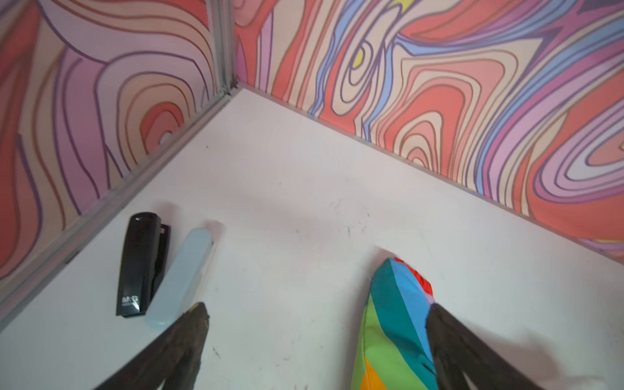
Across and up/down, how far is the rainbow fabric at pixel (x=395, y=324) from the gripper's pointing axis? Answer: 9.8cm right, then 15.8cm down
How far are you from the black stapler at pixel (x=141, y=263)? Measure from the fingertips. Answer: 22.6cm
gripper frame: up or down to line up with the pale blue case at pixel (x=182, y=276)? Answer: Down
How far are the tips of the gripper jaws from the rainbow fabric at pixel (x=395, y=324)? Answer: 21.1cm
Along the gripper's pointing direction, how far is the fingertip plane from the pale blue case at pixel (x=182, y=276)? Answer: 10.6cm
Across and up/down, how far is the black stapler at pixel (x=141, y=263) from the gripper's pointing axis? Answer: 18.0cm left, then 7.9cm down
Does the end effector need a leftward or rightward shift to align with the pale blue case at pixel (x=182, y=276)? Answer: Left
